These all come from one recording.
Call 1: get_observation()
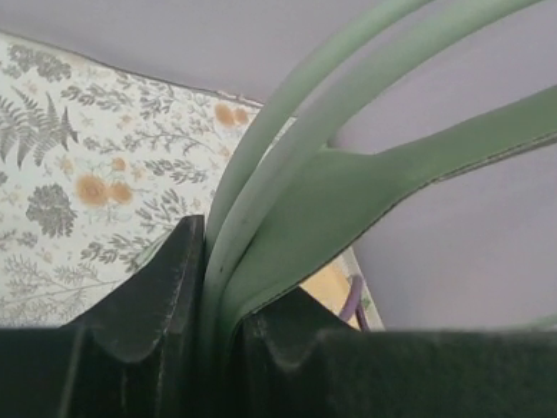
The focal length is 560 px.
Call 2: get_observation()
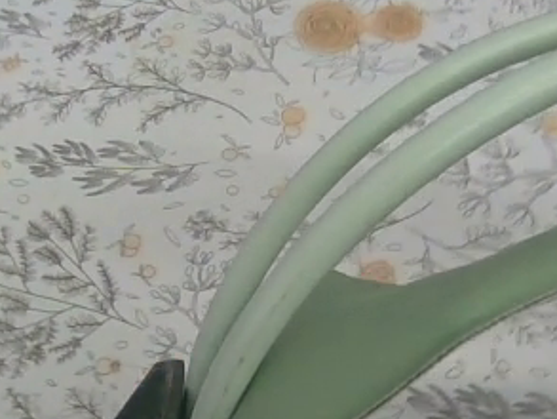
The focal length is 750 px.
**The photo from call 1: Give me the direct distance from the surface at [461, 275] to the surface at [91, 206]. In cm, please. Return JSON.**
{"result_cm": 59.1}

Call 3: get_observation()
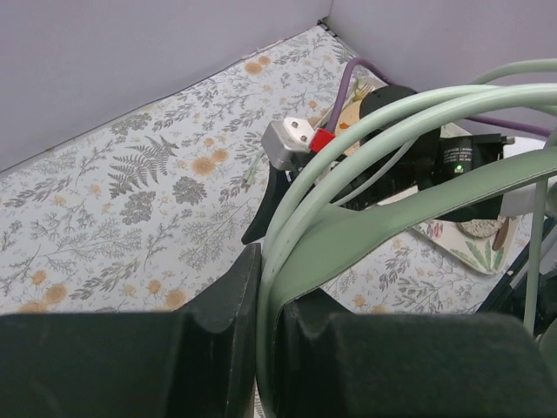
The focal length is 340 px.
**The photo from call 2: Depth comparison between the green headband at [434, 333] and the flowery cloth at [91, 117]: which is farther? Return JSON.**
{"result": "flowery cloth"}

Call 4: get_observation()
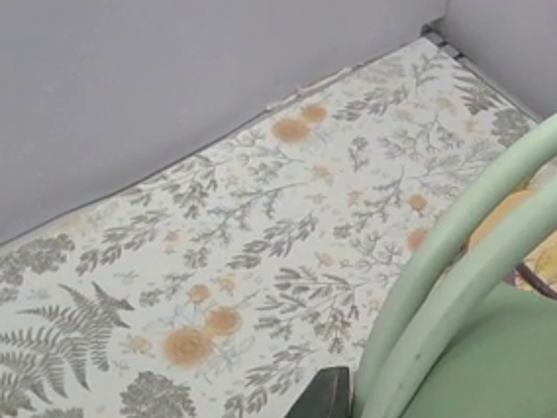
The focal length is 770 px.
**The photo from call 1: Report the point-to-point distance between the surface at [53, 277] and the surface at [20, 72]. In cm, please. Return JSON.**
{"result_cm": 24.5}

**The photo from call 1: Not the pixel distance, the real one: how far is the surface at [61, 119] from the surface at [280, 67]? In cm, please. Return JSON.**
{"result_cm": 36.6}

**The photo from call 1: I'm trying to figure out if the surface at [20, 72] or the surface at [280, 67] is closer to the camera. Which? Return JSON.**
{"result": "surface at [20, 72]"}

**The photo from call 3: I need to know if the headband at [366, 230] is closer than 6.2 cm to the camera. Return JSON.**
{"result": false}

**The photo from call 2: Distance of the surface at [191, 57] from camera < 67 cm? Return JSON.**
{"result": true}

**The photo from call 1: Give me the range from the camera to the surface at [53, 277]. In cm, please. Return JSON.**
{"result_cm": 57.4}

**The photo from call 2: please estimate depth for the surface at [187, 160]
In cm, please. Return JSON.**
{"result_cm": 41.8}

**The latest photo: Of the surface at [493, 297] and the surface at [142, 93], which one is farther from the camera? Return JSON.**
{"result": "surface at [142, 93]"}

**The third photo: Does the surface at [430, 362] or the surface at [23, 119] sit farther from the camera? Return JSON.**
{"result": "surface at [23, 119]"}

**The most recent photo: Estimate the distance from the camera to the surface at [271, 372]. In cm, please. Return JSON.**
{"result_cm": 67.0}

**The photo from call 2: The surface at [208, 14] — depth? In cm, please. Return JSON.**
{"result_cm": 46.7}

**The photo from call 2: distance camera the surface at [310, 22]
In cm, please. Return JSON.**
{"result_cm": 46.1}

